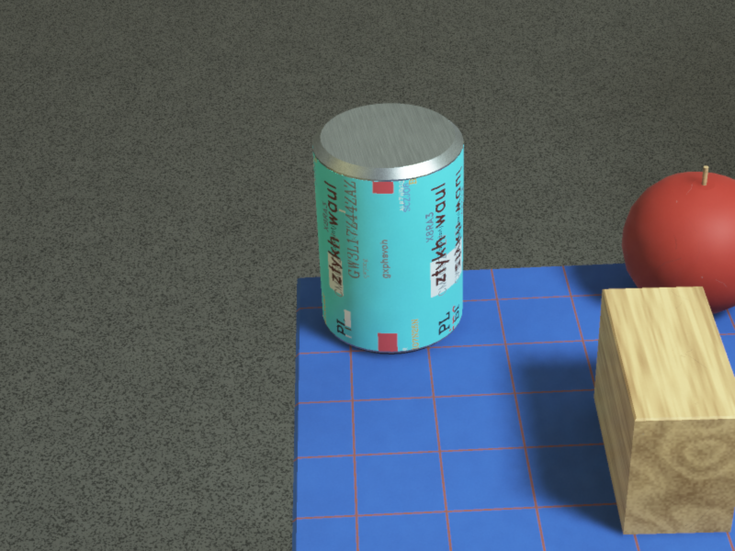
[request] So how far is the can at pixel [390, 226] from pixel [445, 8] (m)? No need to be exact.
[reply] 2.7 meters.
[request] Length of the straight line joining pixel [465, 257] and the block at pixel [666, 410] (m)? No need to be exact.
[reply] 1.8 meters.
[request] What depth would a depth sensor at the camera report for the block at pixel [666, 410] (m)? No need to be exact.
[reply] 0.6 meters.
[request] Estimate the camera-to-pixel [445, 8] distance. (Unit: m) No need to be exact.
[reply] 3.3 meters.
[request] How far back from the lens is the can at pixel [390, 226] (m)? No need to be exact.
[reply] 0.7 meters.
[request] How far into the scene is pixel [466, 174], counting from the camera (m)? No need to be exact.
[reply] 2.6 meters.
